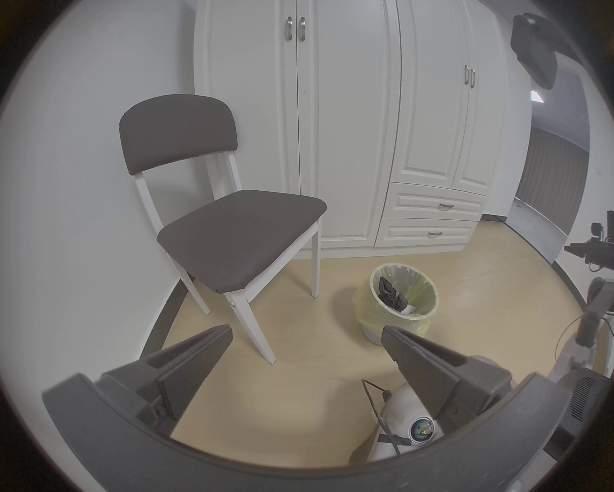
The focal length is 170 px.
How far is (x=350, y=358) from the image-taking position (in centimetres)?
49.8

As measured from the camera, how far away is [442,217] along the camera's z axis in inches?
30.56

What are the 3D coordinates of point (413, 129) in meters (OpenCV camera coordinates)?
(0.447, -0.487, 0.526)

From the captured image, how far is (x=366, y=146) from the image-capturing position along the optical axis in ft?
1.903

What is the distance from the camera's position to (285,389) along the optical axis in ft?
1.378

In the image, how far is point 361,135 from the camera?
55.5 cm

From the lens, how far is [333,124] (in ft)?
1.741

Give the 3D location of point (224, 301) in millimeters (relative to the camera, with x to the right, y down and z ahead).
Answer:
(-380, 255, 698)

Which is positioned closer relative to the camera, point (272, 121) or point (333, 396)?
point (333, 396)

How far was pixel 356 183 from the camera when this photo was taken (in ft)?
2.213

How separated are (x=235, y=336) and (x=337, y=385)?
0.406m

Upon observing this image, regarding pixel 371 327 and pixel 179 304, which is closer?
pixel 371 327

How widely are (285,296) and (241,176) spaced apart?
55.3 centimetres

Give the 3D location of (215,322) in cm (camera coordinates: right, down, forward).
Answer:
(-38.9, 32.2, 61.3)

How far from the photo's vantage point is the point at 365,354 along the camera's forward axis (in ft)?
1.660

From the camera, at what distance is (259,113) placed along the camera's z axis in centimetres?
49.4

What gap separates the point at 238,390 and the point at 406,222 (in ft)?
3.384

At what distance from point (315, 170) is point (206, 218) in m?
0.452

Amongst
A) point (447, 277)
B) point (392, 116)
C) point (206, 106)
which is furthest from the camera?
point (447, 277)

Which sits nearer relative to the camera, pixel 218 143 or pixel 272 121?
pixel 218 143

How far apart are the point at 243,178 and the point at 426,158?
0.819m

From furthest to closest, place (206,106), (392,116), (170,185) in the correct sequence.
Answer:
(170,185)
(392,116)
(206,106)

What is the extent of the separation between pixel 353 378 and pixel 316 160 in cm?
79.8
